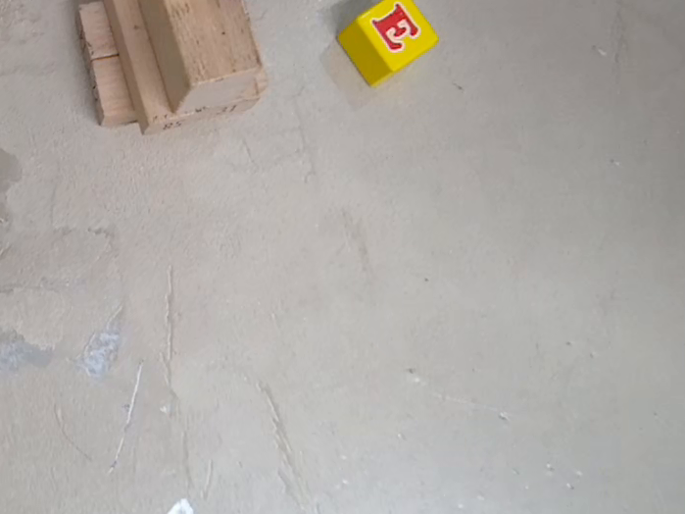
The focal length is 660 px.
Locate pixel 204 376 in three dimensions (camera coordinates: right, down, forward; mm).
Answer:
(-57, 47, 279)

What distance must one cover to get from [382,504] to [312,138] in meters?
0.15

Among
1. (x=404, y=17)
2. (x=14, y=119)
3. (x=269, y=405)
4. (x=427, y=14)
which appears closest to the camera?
(x=14, y=119)

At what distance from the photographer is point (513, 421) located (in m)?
0.34

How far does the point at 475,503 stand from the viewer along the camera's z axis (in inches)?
12.73

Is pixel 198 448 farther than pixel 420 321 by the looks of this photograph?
No

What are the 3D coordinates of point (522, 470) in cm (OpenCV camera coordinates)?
(6.7, 8.2, 33.5)

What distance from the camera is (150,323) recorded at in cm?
27.1

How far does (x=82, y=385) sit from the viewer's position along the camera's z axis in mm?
256

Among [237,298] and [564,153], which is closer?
[237,298]

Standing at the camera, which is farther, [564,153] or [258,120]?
[564,153]

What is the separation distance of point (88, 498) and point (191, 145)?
14.5cm

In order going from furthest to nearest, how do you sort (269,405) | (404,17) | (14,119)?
1. (404,17)
2. (269,405)
3. (14,119)

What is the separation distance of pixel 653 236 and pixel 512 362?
94mm

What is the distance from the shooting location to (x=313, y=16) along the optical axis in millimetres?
325

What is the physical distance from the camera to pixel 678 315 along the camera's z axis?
38.1 cm

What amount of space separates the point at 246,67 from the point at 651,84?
23.4 centimetres

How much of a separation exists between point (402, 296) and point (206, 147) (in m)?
0.10

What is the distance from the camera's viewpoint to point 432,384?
0.32 metres

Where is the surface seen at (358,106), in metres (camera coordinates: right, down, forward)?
(0.005, -0.066, 0.328)

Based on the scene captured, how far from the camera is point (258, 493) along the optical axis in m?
0.28

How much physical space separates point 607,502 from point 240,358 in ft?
0.54

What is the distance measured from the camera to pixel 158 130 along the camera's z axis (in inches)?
10.63
